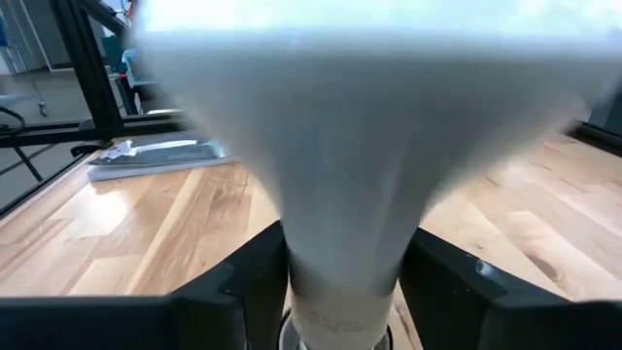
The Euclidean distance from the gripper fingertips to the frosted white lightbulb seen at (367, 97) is 6.8 cm.
